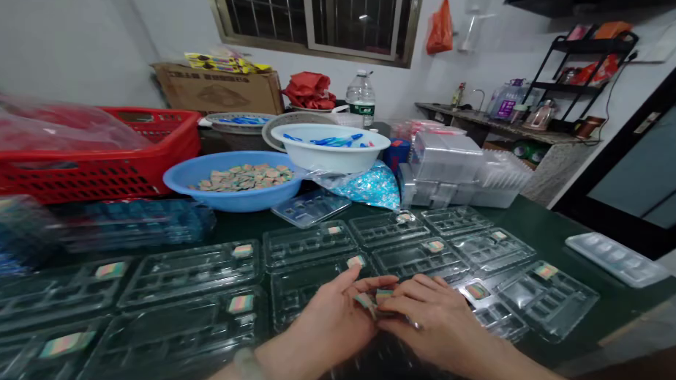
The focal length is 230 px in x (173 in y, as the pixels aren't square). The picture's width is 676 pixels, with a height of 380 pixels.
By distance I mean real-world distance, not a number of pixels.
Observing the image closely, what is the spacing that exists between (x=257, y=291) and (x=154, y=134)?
59.4 cm

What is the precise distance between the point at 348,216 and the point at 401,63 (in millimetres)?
2209

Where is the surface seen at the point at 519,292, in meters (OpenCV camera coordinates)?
(0.289, 0.222, 0.306)

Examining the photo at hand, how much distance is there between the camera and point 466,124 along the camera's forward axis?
1620 mm

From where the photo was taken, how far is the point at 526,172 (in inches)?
17.01

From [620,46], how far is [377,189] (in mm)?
1723

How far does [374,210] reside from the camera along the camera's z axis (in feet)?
1.828

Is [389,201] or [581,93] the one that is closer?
[389,201]

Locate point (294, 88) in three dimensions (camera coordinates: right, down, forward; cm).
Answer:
(-19.7, -67.2, 127.2)

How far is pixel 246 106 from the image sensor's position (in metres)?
1.213

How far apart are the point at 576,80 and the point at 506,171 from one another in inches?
59.35

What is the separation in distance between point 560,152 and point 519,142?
342mm

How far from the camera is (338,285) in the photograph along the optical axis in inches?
9.29

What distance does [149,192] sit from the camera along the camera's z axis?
2.052ft

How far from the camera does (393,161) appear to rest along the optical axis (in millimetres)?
694

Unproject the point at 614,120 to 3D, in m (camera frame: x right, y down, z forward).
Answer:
(1.630, -0.566, 1.033)

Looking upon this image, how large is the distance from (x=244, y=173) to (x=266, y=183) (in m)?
0.090

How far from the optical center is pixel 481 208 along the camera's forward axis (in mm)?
554

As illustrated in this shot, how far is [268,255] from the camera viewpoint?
0.425 m
